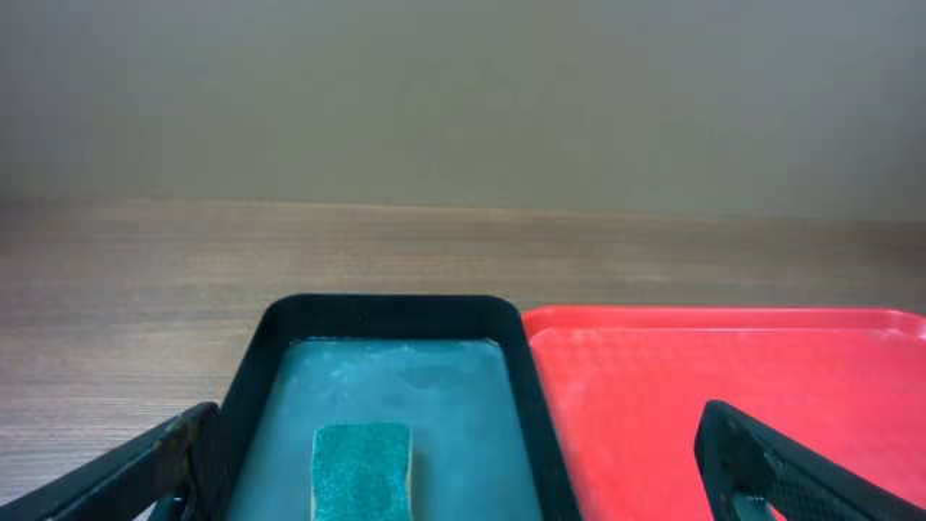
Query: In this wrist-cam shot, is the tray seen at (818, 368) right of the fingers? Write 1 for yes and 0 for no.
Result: 1
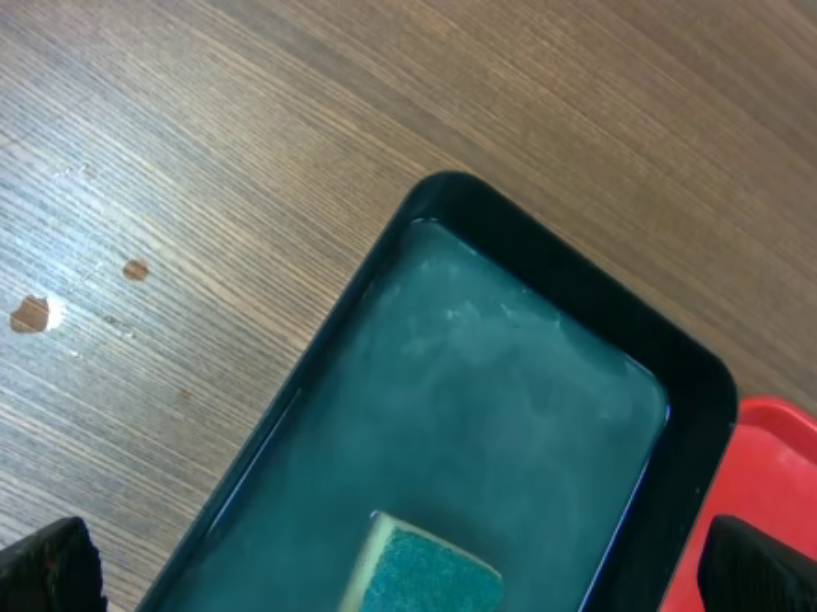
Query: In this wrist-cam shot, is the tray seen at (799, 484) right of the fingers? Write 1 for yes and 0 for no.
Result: 1
